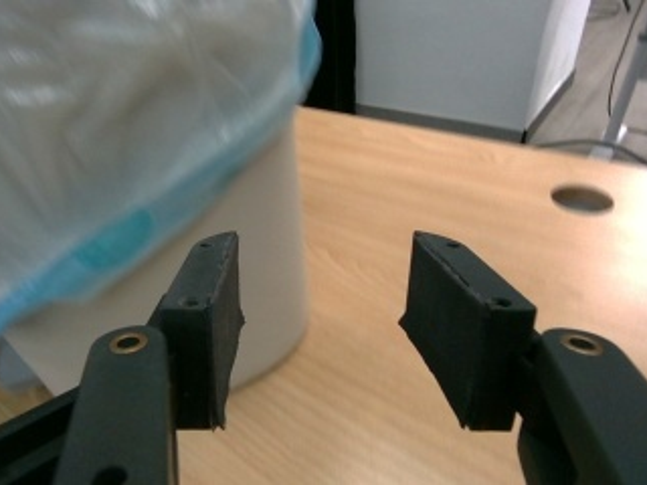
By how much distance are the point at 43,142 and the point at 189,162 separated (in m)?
0.052

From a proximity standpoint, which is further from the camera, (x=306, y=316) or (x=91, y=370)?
(x=306, y=316)

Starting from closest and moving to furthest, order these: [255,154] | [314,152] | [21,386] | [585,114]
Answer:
[255,154]
[21,386]
[314,152]
[585,114]

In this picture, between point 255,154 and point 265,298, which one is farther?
point 265,298

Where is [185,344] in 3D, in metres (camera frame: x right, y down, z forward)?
(-0.023, 0.017, 0.071)

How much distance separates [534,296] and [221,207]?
0.799 ft

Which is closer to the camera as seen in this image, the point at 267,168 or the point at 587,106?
the point at 267,168

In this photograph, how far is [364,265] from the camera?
0.369 m

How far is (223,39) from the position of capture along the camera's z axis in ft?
0.527

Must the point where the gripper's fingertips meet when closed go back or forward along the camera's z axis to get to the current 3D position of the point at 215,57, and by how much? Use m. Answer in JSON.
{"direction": "forward", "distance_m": 0.049}

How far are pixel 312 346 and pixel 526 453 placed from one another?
24.0 centimetres

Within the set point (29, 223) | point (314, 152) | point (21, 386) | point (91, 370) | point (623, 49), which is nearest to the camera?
point (91, 370)

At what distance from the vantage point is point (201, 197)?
0.606 ft

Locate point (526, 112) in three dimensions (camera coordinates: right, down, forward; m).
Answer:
(0.772, -0.500, 1.744)

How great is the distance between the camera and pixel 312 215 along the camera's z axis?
0.435 meters

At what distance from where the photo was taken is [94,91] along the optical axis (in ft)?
0.470

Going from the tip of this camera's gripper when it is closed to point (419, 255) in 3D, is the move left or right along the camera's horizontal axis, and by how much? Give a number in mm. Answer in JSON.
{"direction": "right", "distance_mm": 21}

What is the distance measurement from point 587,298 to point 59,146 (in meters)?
0.338

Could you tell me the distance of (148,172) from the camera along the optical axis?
6.56 inches

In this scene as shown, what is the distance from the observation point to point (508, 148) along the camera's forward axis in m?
0.512

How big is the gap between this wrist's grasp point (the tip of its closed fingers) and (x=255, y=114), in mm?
96

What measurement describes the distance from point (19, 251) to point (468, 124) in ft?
6.340

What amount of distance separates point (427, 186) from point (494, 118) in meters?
1.544

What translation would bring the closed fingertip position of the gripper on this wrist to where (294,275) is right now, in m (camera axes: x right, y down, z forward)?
(-0.017, 0.014, 0.153)

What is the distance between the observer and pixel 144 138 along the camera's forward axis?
6.30 inches

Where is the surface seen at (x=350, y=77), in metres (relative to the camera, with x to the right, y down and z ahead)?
(0.118, -0.738, 1.979)

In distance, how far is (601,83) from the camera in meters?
2.230
